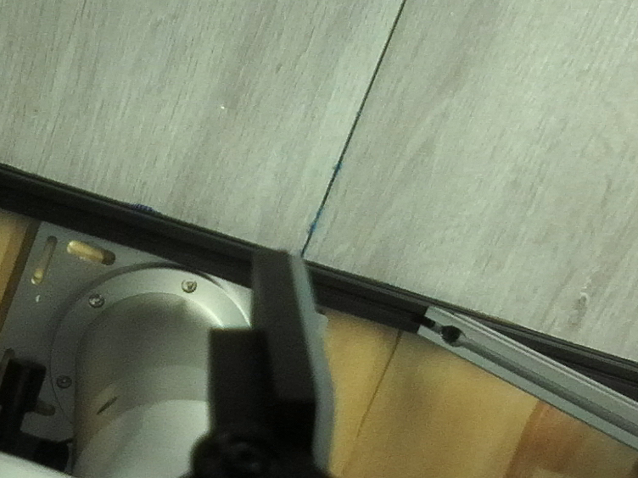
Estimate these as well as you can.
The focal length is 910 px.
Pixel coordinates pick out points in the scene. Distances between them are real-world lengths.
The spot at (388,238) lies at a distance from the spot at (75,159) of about 7in.
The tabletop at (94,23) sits 19in from the camera.
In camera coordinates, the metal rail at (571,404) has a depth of 20in.
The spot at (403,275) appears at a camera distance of 22in.
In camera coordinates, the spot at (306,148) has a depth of 21in.
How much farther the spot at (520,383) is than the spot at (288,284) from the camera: 16in.
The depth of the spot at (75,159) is 20in.
